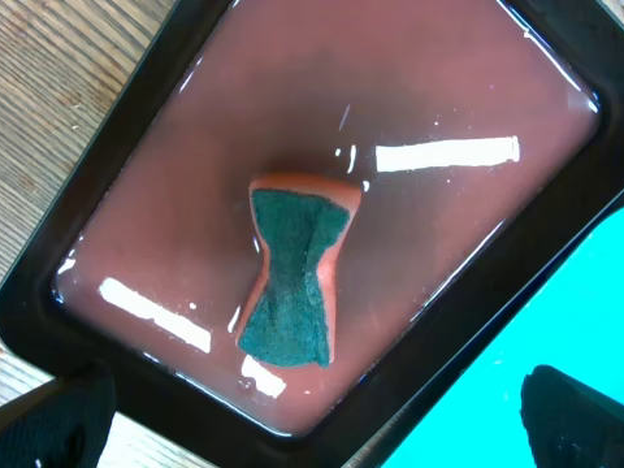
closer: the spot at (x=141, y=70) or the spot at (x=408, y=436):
the spot at (x=141, y=70)
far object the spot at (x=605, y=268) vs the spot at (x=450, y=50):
the spot at (x=605, y=268)
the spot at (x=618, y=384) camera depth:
9.8 inches
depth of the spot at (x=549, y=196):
8.2 inches
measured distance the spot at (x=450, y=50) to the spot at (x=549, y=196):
3.5 inches
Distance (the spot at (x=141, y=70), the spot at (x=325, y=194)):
3.5 inches
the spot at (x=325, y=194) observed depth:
7.5 inches
